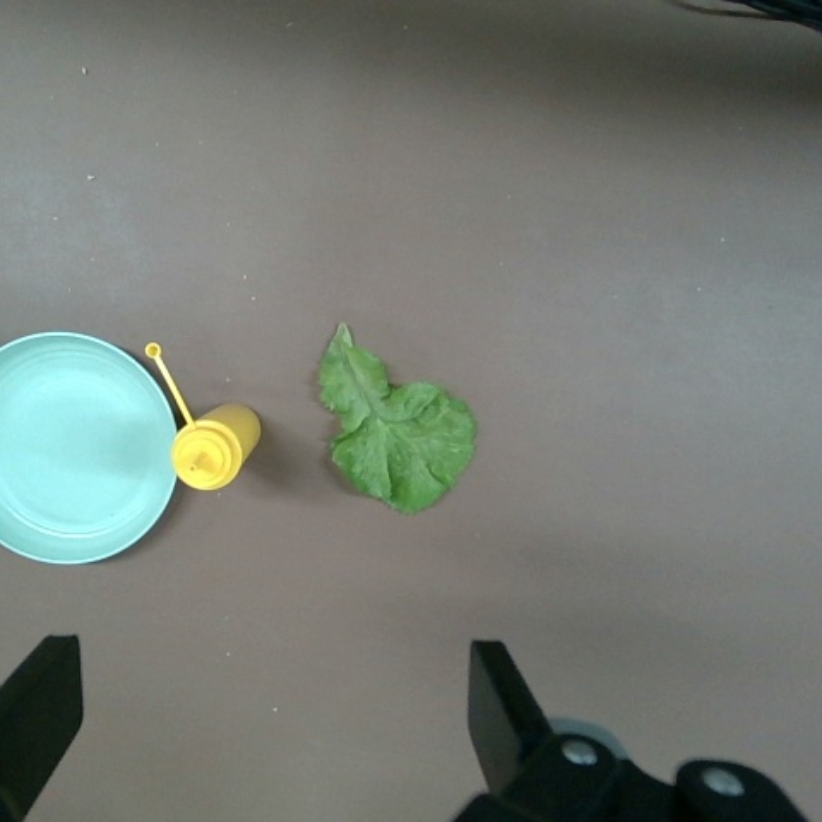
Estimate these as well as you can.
[request] Between the lettuce leaf and the yellow mustard bottle @ (214,447), which would max() with key set to pixel x return, the yellow mustard bottle @ (214,447) or the lettuce leaf?
[reply] The lettuce leaf
[request] In the camera's view, which way would the yellow mustard bottle @ (214,447) need to slide to line up with the lettuce leaf: right or left?
[reply] Right
